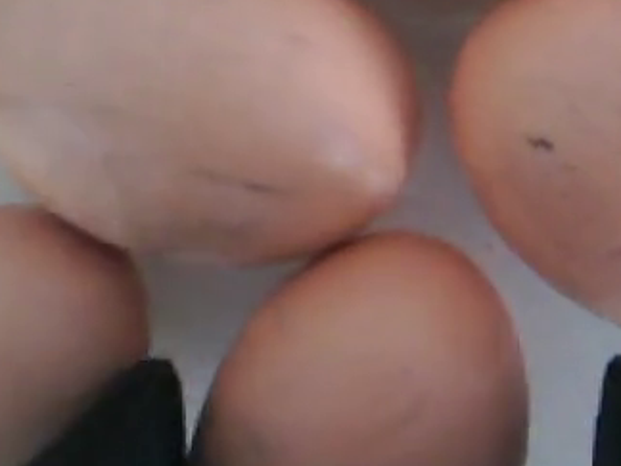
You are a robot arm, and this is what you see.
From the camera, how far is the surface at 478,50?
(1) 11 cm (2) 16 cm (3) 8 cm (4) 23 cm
1

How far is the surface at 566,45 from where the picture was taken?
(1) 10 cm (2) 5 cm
1

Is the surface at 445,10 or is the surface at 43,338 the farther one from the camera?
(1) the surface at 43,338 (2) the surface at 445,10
2

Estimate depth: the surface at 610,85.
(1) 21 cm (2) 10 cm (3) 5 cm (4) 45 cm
2

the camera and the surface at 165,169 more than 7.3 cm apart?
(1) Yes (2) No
1

